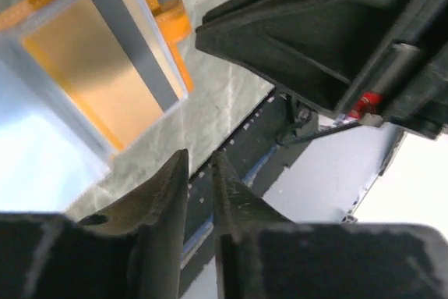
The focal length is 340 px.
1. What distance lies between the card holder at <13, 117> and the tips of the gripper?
The card holder at <13, 117> is 8.7 cm away.
